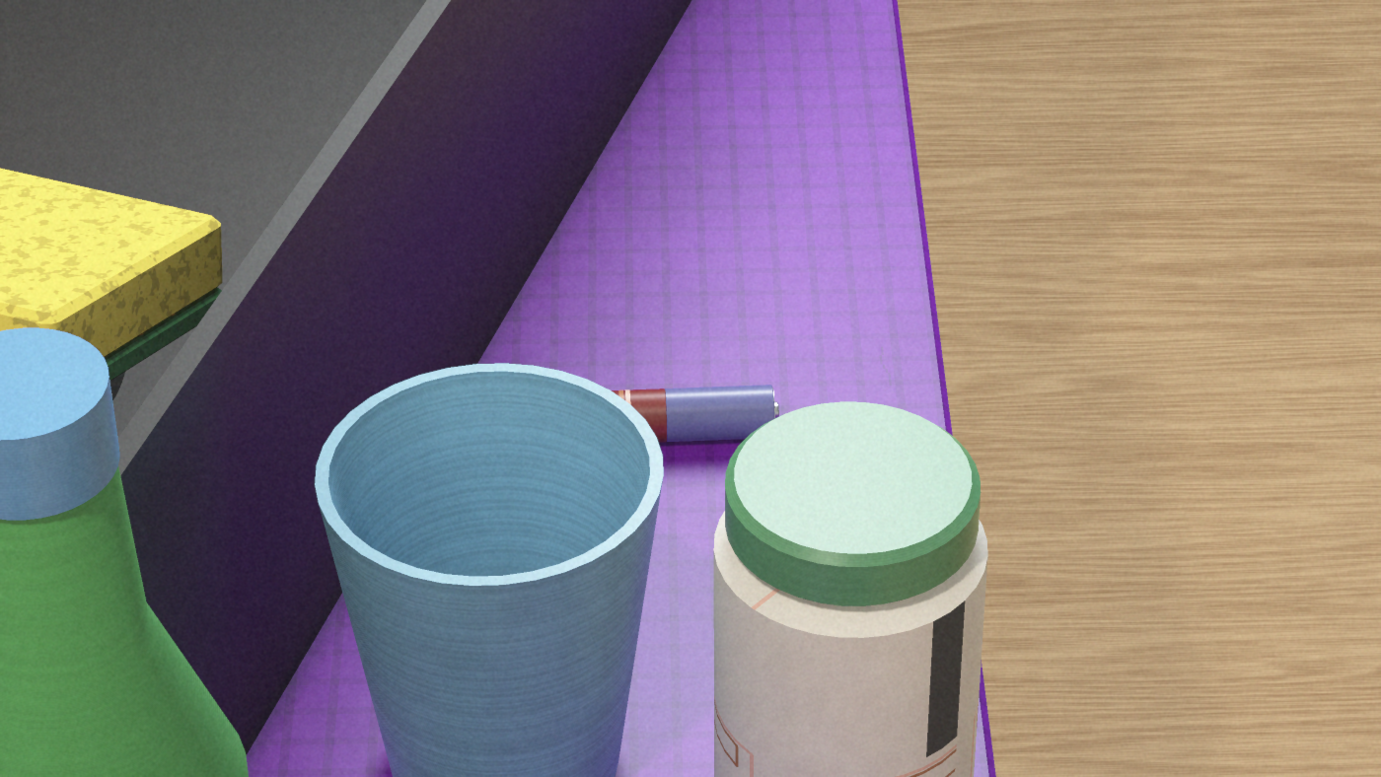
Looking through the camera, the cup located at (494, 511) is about 815 millimetres away.
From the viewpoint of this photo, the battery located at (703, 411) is 908 millimetres away.
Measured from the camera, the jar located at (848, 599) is 729 millimetres away.
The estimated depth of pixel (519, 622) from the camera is 746 millimetres.
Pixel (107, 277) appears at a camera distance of 809 millimetres.
